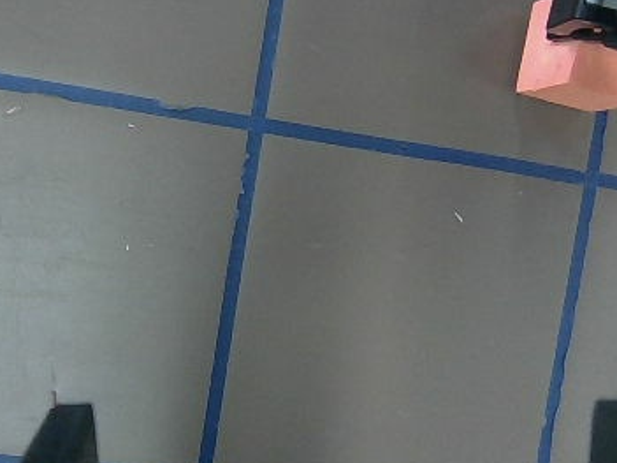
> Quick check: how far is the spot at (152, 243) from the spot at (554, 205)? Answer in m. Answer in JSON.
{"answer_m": 0.276}
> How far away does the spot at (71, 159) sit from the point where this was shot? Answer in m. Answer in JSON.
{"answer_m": 0.508}
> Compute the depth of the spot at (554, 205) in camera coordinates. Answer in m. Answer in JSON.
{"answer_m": 0.575}
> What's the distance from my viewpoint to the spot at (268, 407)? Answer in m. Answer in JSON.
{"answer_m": 0.546}
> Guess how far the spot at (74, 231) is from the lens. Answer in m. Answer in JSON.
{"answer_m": 0.512}
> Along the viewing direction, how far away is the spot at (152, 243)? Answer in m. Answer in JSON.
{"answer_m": 0.522}
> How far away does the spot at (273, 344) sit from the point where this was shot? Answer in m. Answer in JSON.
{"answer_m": 0.544}
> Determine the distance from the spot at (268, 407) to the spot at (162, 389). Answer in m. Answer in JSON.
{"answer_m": 0.071}
